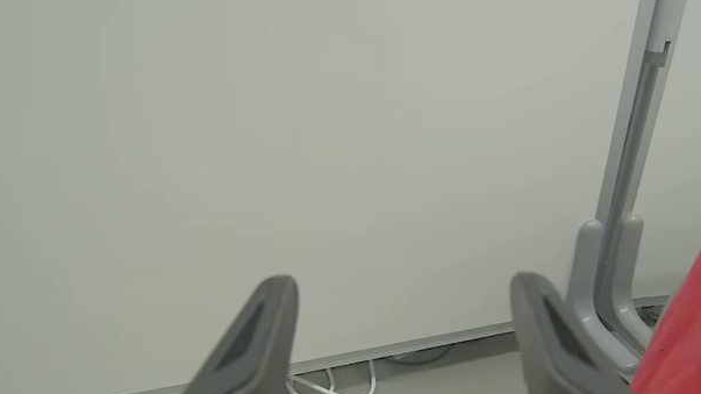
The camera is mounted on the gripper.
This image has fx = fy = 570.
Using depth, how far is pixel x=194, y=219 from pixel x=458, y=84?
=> 35.1 centimeters.
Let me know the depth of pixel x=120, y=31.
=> 59.2 centimeters.
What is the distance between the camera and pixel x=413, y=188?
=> 73.3 centimeters.
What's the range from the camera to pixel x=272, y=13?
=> 62.0 centimeters.
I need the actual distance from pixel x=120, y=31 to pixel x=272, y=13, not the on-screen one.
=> 14.8 centimeters.
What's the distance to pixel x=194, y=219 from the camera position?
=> 67.7 centimeters.
